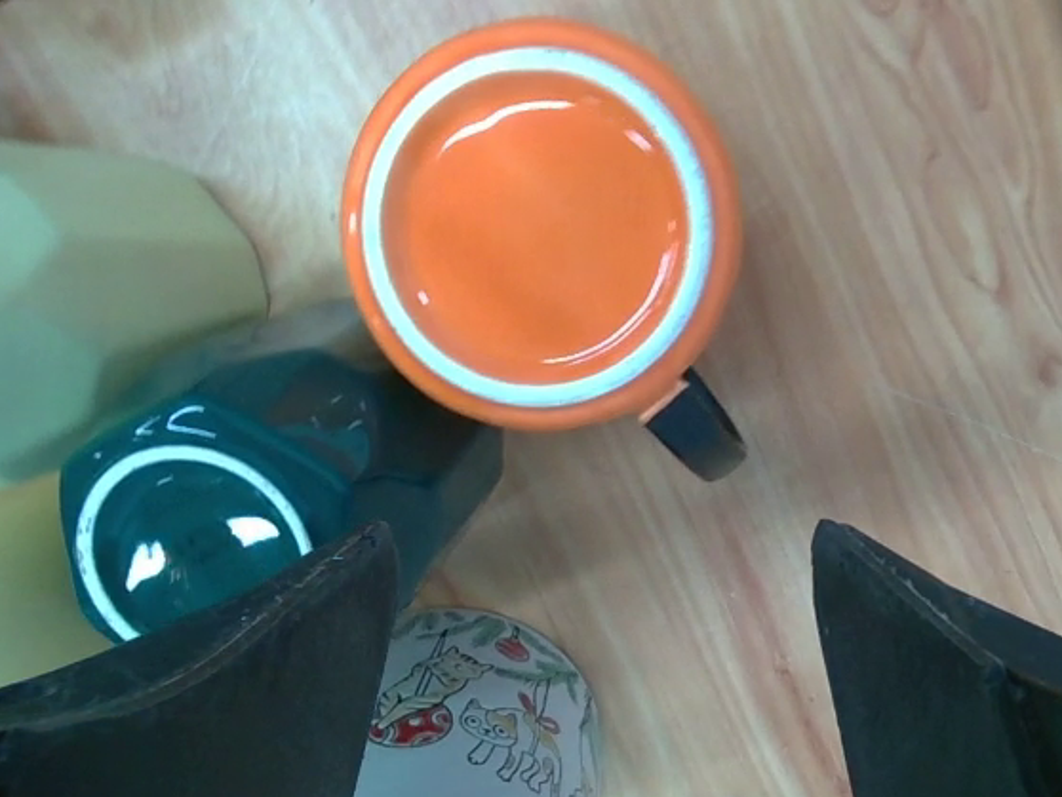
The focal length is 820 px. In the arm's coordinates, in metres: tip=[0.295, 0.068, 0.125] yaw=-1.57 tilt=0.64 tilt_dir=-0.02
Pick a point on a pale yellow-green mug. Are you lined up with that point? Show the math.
Pale yellow-green mug: at (21, 265)
Where the gripper would land if it went straight down: (583, 427)
Error right in the image ≈ -0.109 m
Error up in the image ≈ 0.051 m
Image right, in the arm's axes = (cos(yaw), sin(yaw)) = (cos(-1.57), sin(-1.57)) = (0.001, -1.000)
Image up, in the arm's axes = (-sin(yaw), cos(yaw)) = (1.000, 0.001)
Move = error right × image right + error up × image up = -0.109 × (0.001, -1.000) + 0.051 × (1.000, 0.001) = (0.051, 0.109) m
New position = tip + move = (0.295, 0.068) + (0.051, 0.109) = (0.346, 0.177) m
Distance to move = √(0.051² + 0.109²) = 0.120 m
Lined up (within 0.02 m)? 0.120 ≥ 0.02, so no
